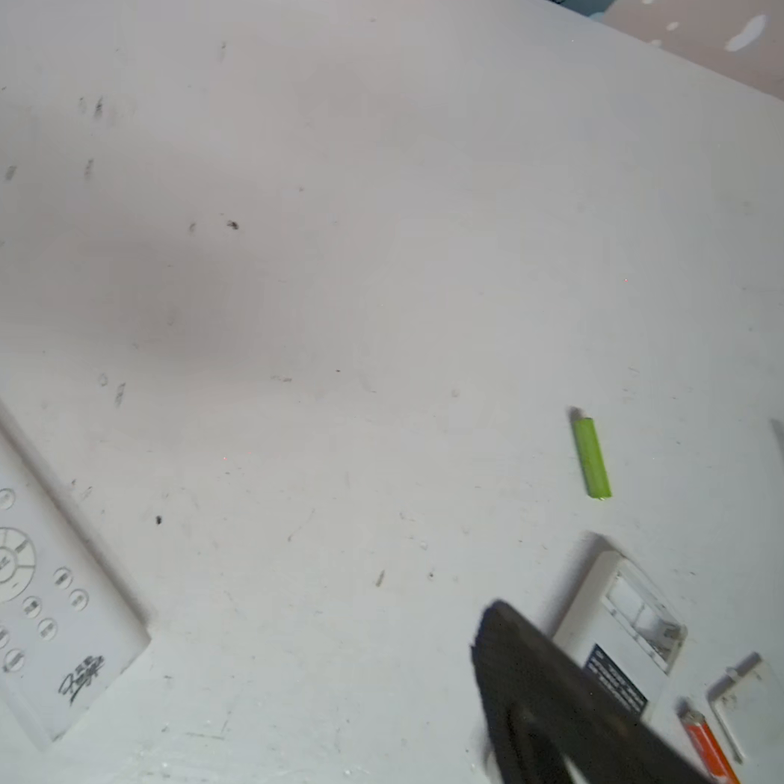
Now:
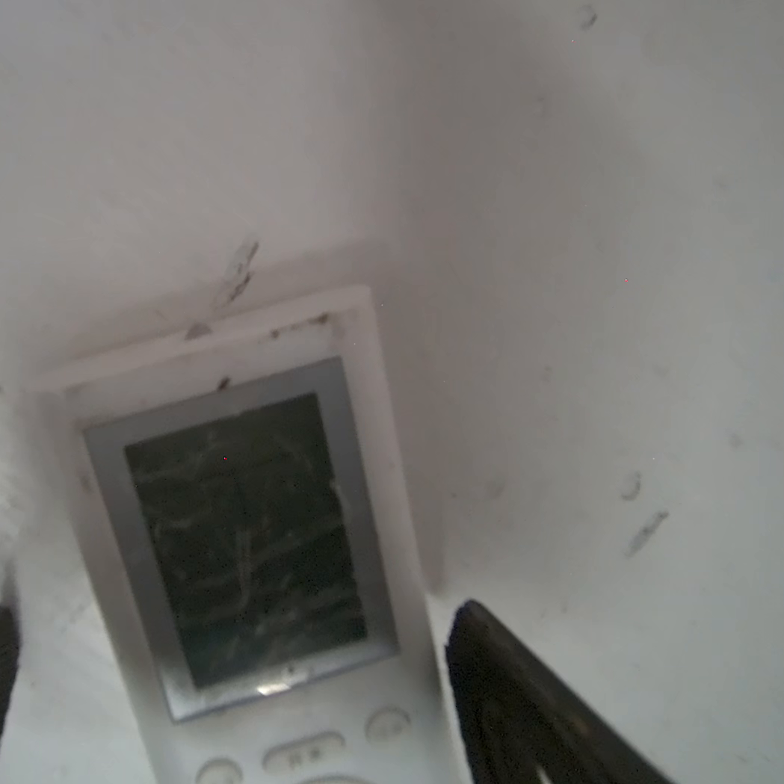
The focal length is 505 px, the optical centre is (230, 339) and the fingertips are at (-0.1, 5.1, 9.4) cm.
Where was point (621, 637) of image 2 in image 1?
[132, 441]
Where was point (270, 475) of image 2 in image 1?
out of view
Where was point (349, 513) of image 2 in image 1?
out of view
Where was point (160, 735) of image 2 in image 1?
out of view
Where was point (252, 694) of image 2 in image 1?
out of view
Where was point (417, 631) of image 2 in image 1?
[1, 455]
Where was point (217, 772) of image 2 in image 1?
out of view
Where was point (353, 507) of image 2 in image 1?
out of view
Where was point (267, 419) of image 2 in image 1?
out of view
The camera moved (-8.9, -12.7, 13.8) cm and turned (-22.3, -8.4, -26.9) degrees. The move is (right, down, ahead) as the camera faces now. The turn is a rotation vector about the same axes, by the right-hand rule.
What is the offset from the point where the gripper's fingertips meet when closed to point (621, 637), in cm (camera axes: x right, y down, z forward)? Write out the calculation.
Same point in image 1: (132, 441)
Lens distortion: small
With the camera's turn undone = (132, 441) rotated by (22.3, 8.4, 26.9) degrees = (215, 211)
Parallax in y = 211 - 637 = -426 px
Pixels from centre = 211 - 339 = -128 px
Depth = (focal length * move down - pixels from centre * move ahead) / parallax = (505 * (-12.7) - (-128) * 13.8) / (-426) = (-6413.5 - (-1766.4)) / (-426) = -4647.1 / (-426) = 10.9 cm
Right of the camera ≈ 8.4 cm
Down from the camera ≈ 6.0 cm
Offset = (right, down, depth) - fingertips = (8.4, 6.0, 10.9) - (-0.1, 5.1, 9.4) = (8.5, 0.9, 1.5) cm
Between the fingers? no
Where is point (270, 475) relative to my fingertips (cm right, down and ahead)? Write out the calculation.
Same point in image 1: out of view, so can't triangulate
Estimated depth ≈ 7.9 cm
Right of the camera = (x - centre x) * depth / focal length = (270 - 230) * 7.9 / 505 = 0.6 cm
Down from the camera = (y - centre y) * depth / focal length = (475 - 339) * 7.9 / 505 = 2.1 cm
Offset = (right, down, depth) - fingertips = (0.6, 2.1, 7.9) - (-0.1, 5.1, 9.4) = (0.7, -3.0, -1.5) cm
Between the fingers? no
